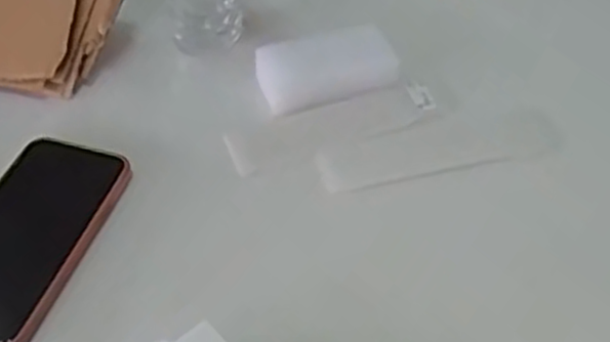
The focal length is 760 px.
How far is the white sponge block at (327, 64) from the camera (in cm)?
55.4
